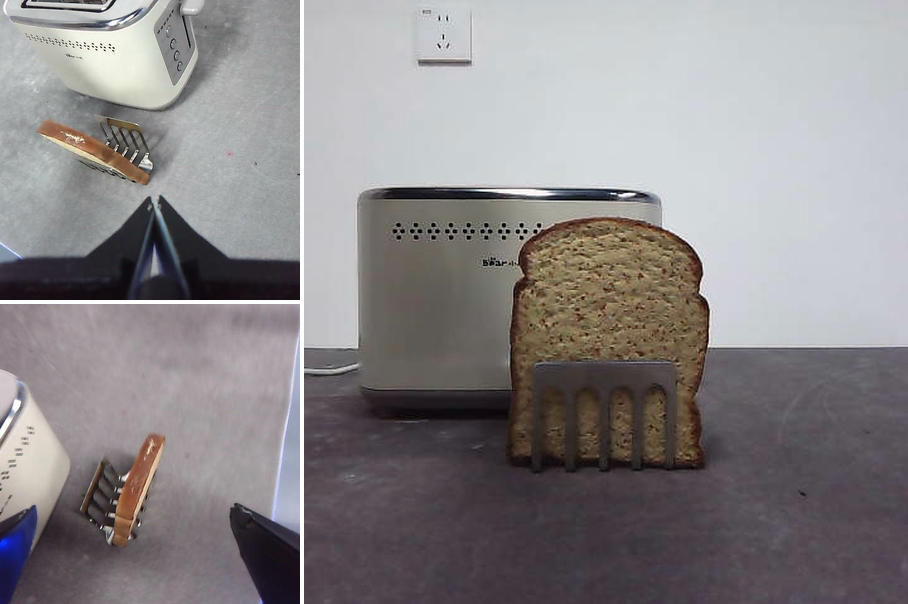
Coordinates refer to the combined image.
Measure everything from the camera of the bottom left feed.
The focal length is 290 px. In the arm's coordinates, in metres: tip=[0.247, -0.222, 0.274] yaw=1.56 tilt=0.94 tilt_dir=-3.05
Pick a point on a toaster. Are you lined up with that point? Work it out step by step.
Toaster: at (11, 463)
Going straight down, the gripper lands at: (164, 593)
Offset right in the image ≈ -0.137 m
Offset up in the image ≈ 0.100 m
Image right, in the arm's axes = (cos(yaw), sin(yaw)) = (cos(1.56), sin(1.56)) = (0.011, 1.000)
Image up, in the arm's axes = (-sin(yaw), cos(yaw)) = (-1.000, 0.011)
Move = offset right × image right + offset up × image up = -0.137 × (0.011, 1.000) + 0.100 × (-1.000, 0.011) = (-0.102, -0.136) m
New position = tip + move = (0.247, -0.222) + (-0.102, -0.136) = (0.145, -0.358) m
Length of the move = √((-0.102)² + (-0.136)²) = 0.170 m
Lined up (within 0.02 m)? 0.170 ≥ 0.02, so no
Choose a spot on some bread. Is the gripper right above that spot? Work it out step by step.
Bread: at (140, 487)
Going straight down, the gripper lands at: (164, 593)
Offset right in the image ≈ -0.011 m
Offset up in the image ≈ 0.072 m
Image right, in the arm's axes = (cos(yaw), sin(yaw)) = (cos(1.56), sin(1.56)) = (0.011, 1.000)
Image up, in the arm's axes = (-sin(yaw), cos(yaw)) = (-1.000, 0.011)
Move = offset right × image right + offset up × image up = -0.011 × (0.011, 1.000) + 0.072 × (-1.000, 0.011) = (-0.072, -0.010) m
New position = tip + move = (0.247, -0.222) + (-0.072, -0.010) = (0.175, -0.232) m
Length of the move = √((-0.072)² + (-0.010)²) = 0.073 m
Lined up (within 0.02 m)? 0.073 ≥ 0.02, so no
